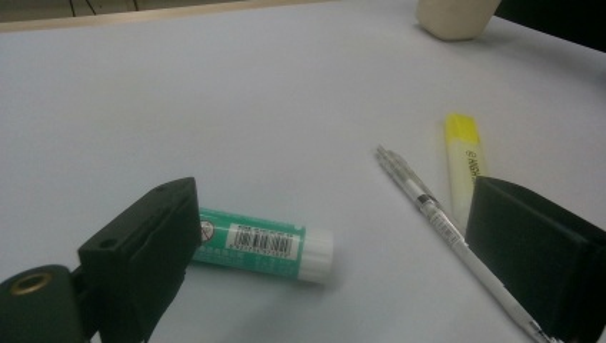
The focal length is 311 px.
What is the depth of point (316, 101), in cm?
28.0
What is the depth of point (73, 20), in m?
0.385
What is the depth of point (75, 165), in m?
0.197
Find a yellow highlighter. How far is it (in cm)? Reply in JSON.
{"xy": [464, 161], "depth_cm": 21.6}
